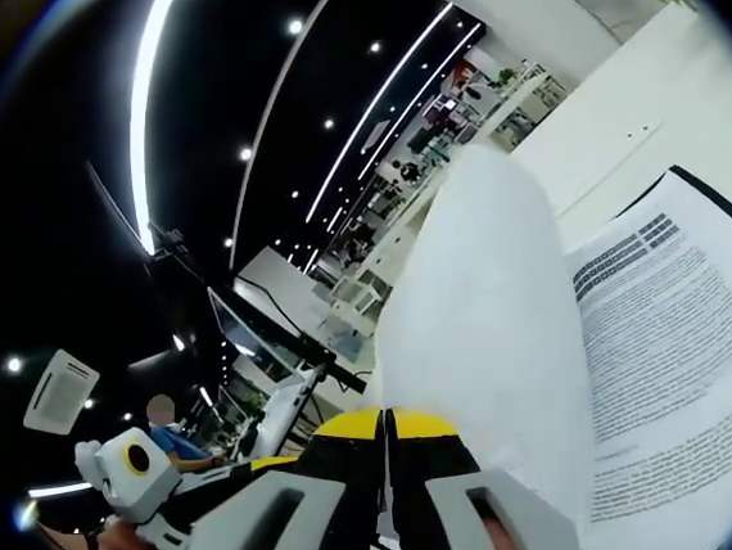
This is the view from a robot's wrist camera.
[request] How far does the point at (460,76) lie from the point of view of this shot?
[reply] 5.225 m.
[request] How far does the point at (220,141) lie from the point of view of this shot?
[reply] 2.579 m.
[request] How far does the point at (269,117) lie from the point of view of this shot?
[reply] 2.441 m.
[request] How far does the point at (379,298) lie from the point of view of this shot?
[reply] 3.221 m.
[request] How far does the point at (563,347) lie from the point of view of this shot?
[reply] 0.164 m.
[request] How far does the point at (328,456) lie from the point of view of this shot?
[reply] 0.069 m.
